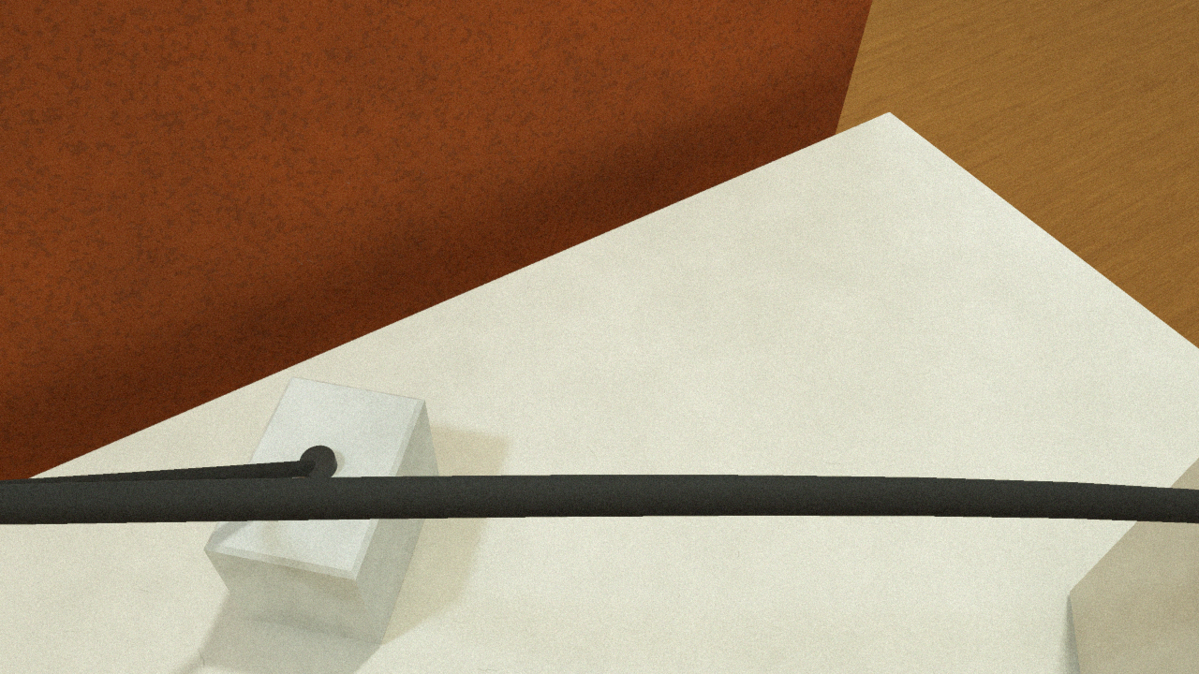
1. Can you tell how far the point at x=511, y=590 is from the camera, in inches? Answer in a sentence.
From the viewpoint of this photo, the point at x=511, y=590 is 15.3 in away.
2. Camera-to-point at x=716, y=271 range, in inches? Answer in a sentence.
The camera sees the point at x=716, y=271 at a depth of 20.0 in.
3. Please report the distance between the lens and the point at x=1166, y=572. In inches, please. Answer in a sentence.
The z-distance from the camera to the point at x=1166, y=572 is 12.7 in.
4. how far away is the point at x=1162, y=555 from the camera in this shot
In inches, please. Answer in a sentence.
The range from the camera to the point at x=1162, y=555 is 12.9 in.
5. What's the distance from my viewpoint to the point at x=1007, y=476, in inches? Answer in a sentence.
Along the camera's viewing axis, the point at x=1007, y=476 is 17.0 in out.
6. Which one is more distant from the lens: the point at x=505, y=520 or the point at x=449, y=496? Answer in a sentence.
Of the point at x=505, y=520 and the point at x=449, y=496, the one farther from the camera is the point at x=505, y=520.
